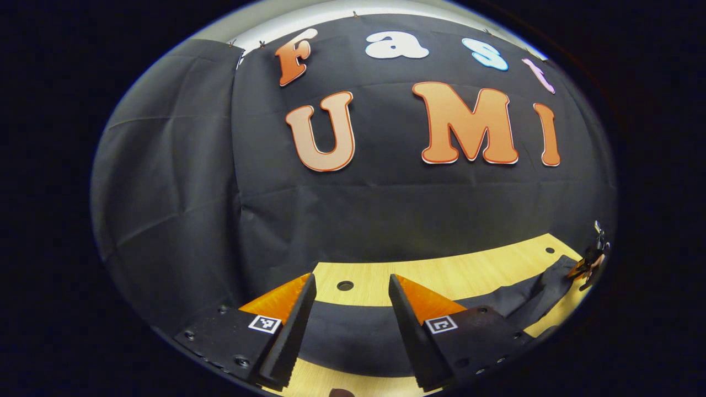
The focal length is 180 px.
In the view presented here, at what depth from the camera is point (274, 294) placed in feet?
0.345

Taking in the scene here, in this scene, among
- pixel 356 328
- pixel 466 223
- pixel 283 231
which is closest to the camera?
pixel 356 328

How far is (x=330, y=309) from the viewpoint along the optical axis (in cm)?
41.3

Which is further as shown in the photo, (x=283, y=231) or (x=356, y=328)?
(x=283, y=231)

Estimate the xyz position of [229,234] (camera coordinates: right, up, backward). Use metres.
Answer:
(-0.507, -0.150, -0.588)

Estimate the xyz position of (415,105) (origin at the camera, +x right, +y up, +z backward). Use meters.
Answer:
(0.168, 0.295, -0.385)

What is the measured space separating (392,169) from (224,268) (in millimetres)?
773

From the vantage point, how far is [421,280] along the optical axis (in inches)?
19.09

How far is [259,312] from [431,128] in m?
0.518

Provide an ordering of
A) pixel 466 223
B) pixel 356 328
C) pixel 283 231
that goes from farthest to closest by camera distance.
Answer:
pixel 283 231 → pixel 466 223 → pixel 356 328

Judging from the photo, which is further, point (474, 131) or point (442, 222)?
point (442, 222)

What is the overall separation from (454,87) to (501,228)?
0.533 meters

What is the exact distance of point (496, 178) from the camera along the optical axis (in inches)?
15.40

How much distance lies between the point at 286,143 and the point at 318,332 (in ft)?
2.149

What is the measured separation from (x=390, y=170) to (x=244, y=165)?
0.552 m

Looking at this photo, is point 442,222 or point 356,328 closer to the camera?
point 356,328

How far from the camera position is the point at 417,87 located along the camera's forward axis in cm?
35.6

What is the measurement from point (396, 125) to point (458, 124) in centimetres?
17.5

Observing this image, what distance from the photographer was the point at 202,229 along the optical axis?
18.47 inches

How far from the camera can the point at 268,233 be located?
26.90 inches

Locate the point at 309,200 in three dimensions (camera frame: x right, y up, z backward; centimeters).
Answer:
(-15.1, 0.9, -60.2)

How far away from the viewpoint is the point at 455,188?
443 mm

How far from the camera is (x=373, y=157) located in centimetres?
48.4
